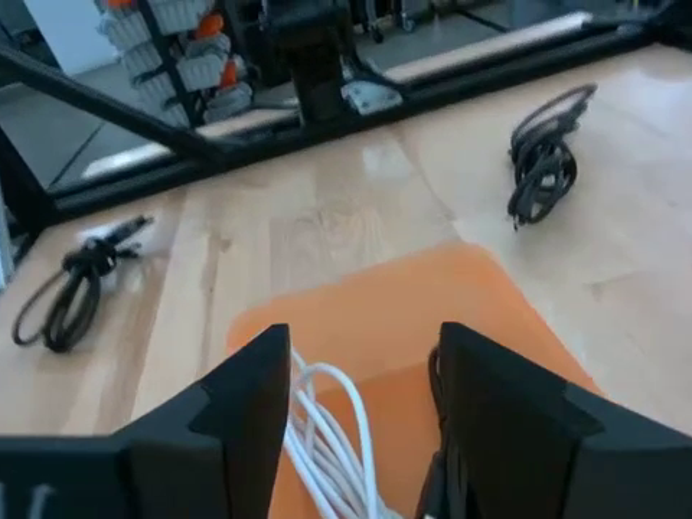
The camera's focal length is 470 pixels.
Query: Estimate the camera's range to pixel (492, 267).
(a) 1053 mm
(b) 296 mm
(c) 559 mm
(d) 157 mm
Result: (b) 296 mm
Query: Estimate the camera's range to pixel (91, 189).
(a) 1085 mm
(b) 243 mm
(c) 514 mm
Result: (c) 514 mm
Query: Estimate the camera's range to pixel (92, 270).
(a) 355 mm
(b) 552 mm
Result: (a) 355 mm
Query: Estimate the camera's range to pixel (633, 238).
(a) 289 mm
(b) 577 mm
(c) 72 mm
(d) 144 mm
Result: (a) 289 mm
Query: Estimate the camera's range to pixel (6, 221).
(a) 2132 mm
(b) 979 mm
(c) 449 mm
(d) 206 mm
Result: (c) 449 mm
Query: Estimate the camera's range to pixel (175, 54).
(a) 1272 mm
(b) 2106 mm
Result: (b) 2106 mm
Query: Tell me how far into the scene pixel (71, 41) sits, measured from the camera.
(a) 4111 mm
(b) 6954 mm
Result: (a) 4111 mm
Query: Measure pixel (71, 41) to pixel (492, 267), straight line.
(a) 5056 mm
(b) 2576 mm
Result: (a) 5056 mm
